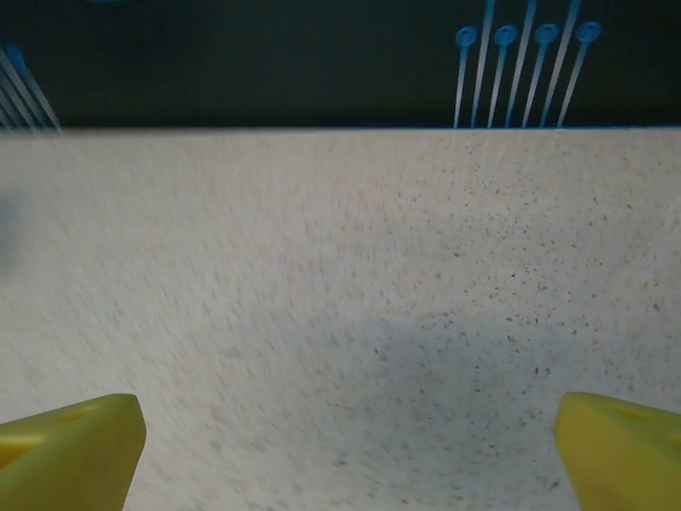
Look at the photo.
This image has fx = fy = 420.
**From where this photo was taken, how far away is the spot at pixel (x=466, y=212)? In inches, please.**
14.1 in

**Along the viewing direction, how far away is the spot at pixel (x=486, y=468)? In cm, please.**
22.3 cm

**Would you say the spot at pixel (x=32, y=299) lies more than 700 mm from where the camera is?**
no

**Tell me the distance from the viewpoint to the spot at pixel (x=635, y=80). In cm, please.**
41.1 cm

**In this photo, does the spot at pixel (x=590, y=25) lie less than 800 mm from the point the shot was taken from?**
yes

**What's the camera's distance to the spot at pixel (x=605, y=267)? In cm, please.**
30.5 cm

